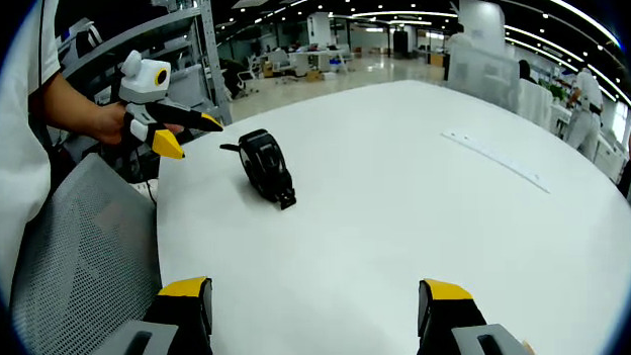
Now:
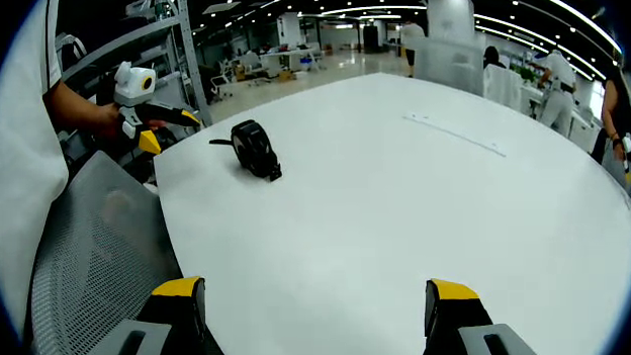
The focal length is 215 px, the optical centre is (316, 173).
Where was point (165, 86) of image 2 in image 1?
[185, 78]
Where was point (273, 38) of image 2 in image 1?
[303, 37]
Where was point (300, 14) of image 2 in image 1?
[331, 15]
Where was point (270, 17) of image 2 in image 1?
[300, 16]
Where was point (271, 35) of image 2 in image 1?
[301, 34]
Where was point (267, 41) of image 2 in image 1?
[296, 40]
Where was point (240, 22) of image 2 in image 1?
[270, 19]
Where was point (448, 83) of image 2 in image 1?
[482, 97]
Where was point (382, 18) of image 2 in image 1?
[413, 24]
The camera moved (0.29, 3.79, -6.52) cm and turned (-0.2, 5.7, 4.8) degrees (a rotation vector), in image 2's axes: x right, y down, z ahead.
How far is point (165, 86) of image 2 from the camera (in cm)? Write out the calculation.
Match in image 1: (185, 78)
Lens distortion: too large to triangulate
Depth by eye ≈ 96.5 cm
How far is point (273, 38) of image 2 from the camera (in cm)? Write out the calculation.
Match in image 1: (303, 37)
Lens distortion: too large to triangulate
Depth by eye ≈ 527.3 cm
